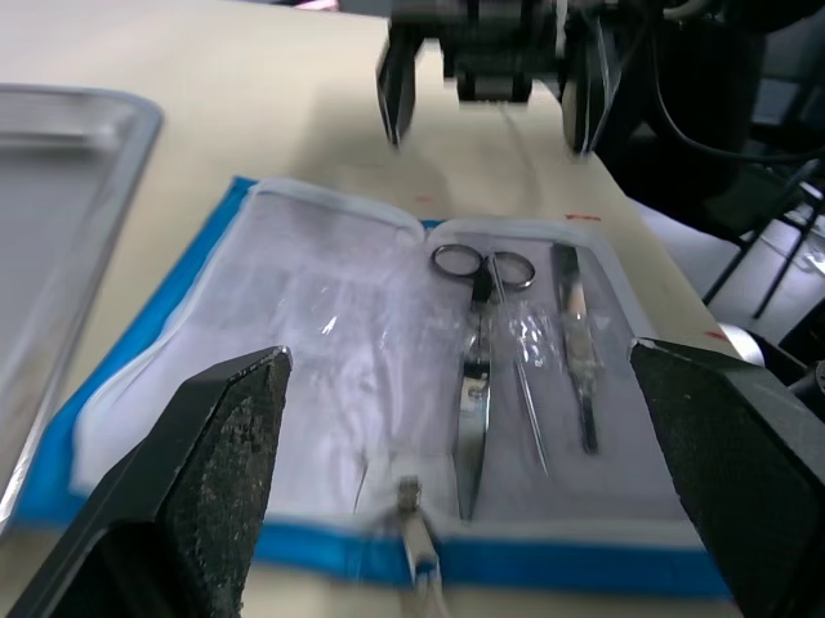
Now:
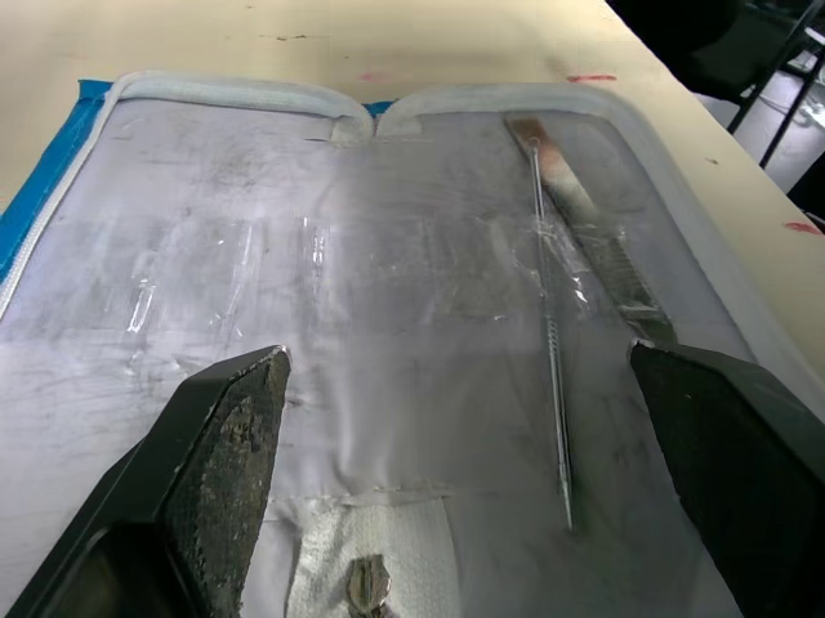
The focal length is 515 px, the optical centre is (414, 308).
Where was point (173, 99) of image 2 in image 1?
[293, 196]
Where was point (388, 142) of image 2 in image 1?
[434, 247]
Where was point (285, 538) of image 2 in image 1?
[357, 464]
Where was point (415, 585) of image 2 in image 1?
[431, 495]
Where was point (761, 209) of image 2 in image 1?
[687, 320]
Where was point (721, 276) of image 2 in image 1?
hidden
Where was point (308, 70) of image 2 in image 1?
[383, 186]
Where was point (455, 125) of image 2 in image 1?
[483, 238]
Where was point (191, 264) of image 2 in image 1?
[304, 303]
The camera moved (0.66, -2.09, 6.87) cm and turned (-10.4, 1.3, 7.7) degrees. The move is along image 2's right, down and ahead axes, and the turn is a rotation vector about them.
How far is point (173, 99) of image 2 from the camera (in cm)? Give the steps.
Same point in image 1: (293, 196)
Lens distortion: small
Corrected for the turn = (293, 196) rotated by (10.4, -1.3, -7.7) degrees = (252, 112)
Parallax in x = 252 - 173 = 79 px
Pixels from centre = 252 - 414 = -162 px
Depth = (focal length · move right - pixels from centre · move ahead) / parallax = (515 · 0.66 - (-162) · 6.87) / 79 = (339.9 - (-1112.94)) / 79 = 1452.84 / 79 = 18.4 cm
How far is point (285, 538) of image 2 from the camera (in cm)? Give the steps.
Same point in image 1: (357, 464)
Lens distortion: small
Corrected for the turn = (357, 464) rotated by (10.4, -1.3, -7.7) degrees = (362, 373)
Parallax in y = 373 - 538 = -165 px
Pixels from centre = 373 - 308 = 65 px
Depth = (focal length · move down - pixels from centre · move ahead) / parallax = (515 · (-2.09) - 65 · 6.87) / (-165) = (-1076.35 - 446.55) / (-165) = -1522.9 / (-165) = 9.2 cm
